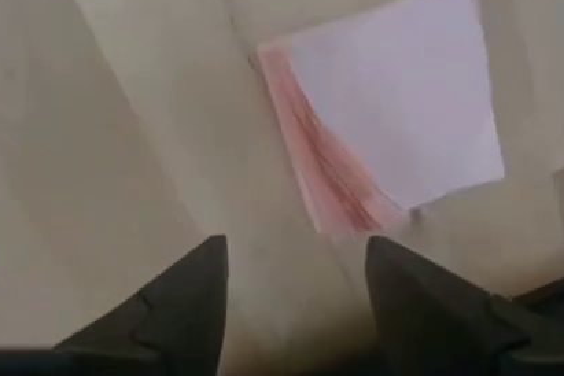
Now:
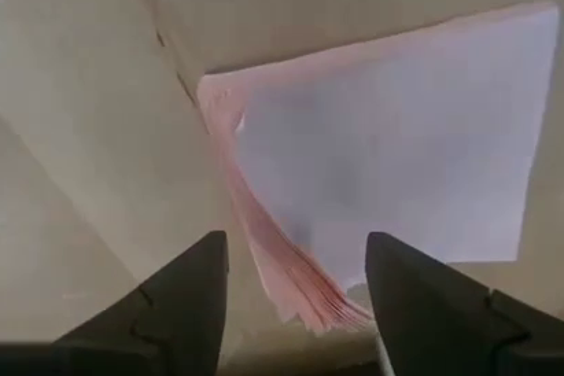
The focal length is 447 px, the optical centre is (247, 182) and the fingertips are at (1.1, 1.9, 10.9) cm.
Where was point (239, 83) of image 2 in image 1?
[283, 47]
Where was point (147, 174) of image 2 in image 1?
[220, 127]
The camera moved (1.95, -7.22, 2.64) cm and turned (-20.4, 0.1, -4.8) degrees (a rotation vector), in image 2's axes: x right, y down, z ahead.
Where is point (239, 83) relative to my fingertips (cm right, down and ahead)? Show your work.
In image 1: (283, 47)
Lens distortion: small
Without the rotation = (283, 47) rotated by (20.4, -0.1, 4.8) degrees = (310, -152)
Parallax in y = -152 - 83 = -235 px
Pixels from centre = -152 - 182 = -334 px
Depth = (focal length * move down - pixels from centre * move ahead) / parallax = (447 * (-7.22) - (-334) * 2.64) / (-235) = (-3227.34 - (-881.76)) / (-235) = -2345.58 / (-235) = 10.0 cm
Right of the camera = (x - centre x) * depth / focal length = (239 - 247) * 10.0 / 447 = -0.2 cm
Down from the camera = (y - centre y) * depth / focal length = (83 - 182) * 10.0 / 447 = -2.2 cm
From the fingertips = (right, down, depth) - fingertips = (-0.2, -2.2, 10.0) - (1.1, 1.9, 10.9) = (-1.3, -4.1, -0.9) cm
If I closed now, would that point be between the fingertips? no
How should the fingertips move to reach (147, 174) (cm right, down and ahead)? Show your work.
In image 1: (220, 127)
Lens distortion: small
Without the rotation = (220, 127) rotated by (20.4, -0.1, 4.8) degrees = (228, -52)
Parallax in y = -52 - 174 = -226 px
Pixels from centre = -52 - 182 = -234 px
Depth = (focal length * move down - pixels from centre * move ahead) / parallax = (447 * (-7.22) - (-234) * 2.64) / (-226) = (-3227.34 - (-617.76)) / (-226) = -2609.58 / (-226) = 11.5 cm
Right of the camera = (x - centre x) * depth / focal length = (147 - 247) * 11.5 / 447 = -2.6 cm
Down from the camera = (y - centre y) * depth / focal length = (174 - 182) * 11.5 / 447 = -0.2 cm
From the fingertips = (right, down, depth) - fingertips = (-2.6, -0.2, 11.5) - (1.1, 1.9, 10.9) = (-3.7, -2.1, 0.6) cm
If I closed now, would that point be between the fingertips? maybe
